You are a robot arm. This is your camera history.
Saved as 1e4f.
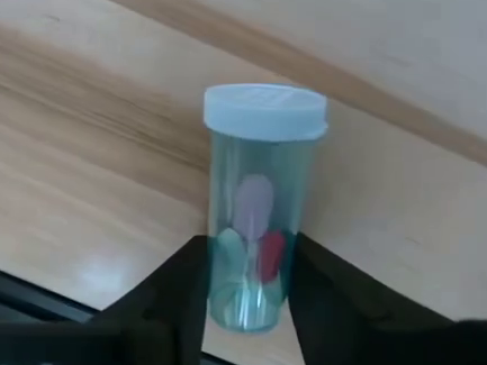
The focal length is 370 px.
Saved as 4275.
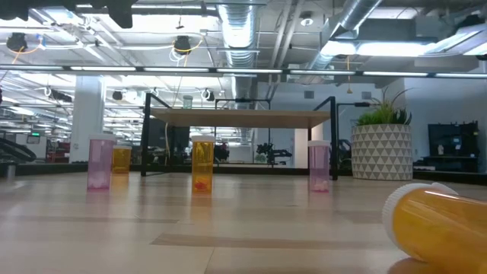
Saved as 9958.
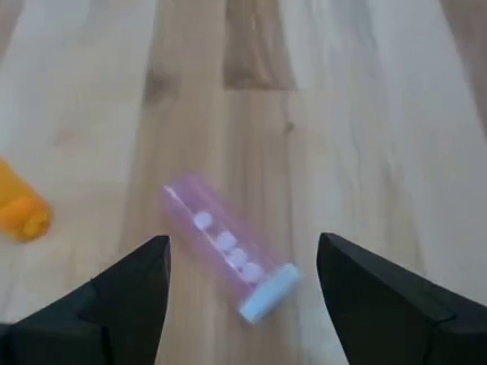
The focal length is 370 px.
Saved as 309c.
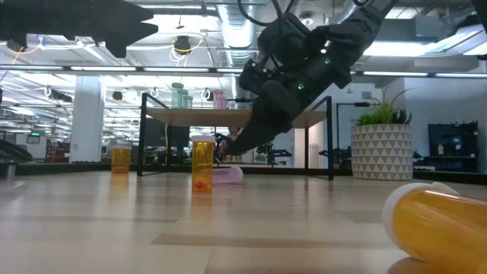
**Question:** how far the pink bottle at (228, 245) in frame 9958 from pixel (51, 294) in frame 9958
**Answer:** 7.8 centimeters.

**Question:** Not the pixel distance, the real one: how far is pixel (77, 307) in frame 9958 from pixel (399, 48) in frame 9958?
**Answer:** 21.7 centimeters.

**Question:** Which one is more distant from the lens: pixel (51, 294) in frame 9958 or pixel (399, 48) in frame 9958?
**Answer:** Pixel (399, 48) in frame 9958.

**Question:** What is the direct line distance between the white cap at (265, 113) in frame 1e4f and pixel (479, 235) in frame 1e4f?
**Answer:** 7.9 centimeters.

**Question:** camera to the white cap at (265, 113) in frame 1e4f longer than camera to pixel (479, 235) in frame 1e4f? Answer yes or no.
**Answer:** No.

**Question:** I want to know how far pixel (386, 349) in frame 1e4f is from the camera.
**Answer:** 5.8 centimeters.

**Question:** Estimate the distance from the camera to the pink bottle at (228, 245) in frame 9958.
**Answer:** 15.9 centimeters.

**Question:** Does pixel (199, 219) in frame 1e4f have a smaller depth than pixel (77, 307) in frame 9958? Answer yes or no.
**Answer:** No.

